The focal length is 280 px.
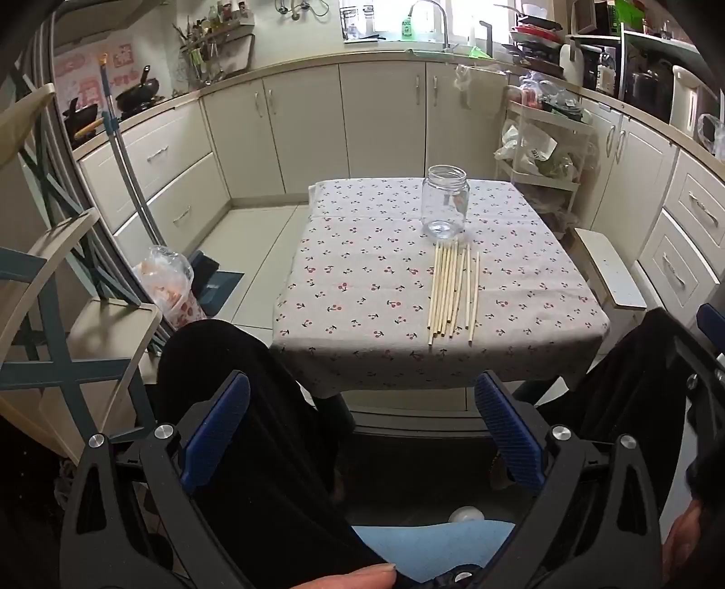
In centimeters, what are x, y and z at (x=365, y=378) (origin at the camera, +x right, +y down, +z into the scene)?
(0.7, 11.0, 35.9)

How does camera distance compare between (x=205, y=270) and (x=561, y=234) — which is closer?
(x=205, y=270)

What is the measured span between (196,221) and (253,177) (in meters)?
0.399

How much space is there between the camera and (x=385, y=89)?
0.969m

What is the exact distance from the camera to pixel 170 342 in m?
0.234

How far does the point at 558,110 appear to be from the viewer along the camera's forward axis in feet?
2.262

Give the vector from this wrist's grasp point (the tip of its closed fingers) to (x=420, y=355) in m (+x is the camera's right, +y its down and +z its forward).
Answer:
(0.073, 0.039, 0.199)

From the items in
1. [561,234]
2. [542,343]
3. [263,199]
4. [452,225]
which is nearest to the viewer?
[542,343]

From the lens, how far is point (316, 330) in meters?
0.350

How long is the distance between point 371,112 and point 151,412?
1294 millimetres

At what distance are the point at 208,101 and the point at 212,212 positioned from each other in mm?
631

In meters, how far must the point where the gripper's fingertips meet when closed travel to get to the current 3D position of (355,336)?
0.212

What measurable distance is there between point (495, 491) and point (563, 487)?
705mm

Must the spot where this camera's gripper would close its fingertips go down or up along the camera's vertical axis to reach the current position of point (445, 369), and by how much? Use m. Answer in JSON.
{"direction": "down", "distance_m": 0.060}

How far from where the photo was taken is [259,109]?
3.524 ft

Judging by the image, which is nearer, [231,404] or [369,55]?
[231,404]

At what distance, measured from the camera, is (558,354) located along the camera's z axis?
321 mm

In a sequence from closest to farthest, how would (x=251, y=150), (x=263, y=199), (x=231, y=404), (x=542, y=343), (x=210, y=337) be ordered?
(x=231, y=404) < (x=210, y=337) < (x=542, y=343) < (x=251, y=150) < (x=263, y=199)

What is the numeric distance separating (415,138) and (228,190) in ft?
3.539

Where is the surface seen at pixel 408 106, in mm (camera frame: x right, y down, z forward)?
(213, -826, 1014)

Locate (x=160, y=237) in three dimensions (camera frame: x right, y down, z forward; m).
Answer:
(-0.649, -0.186, 0.726)

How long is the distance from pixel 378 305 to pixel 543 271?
29.4 centimetres

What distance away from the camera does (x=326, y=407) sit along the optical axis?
53.2 centimetres

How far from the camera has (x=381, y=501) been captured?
1.749 ft

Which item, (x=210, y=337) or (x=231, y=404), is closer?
(x=231, y=404)

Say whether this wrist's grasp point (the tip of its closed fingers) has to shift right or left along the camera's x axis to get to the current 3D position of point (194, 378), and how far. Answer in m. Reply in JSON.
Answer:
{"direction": "left", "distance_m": 0.155}

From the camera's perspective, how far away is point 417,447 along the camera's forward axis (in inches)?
24.37
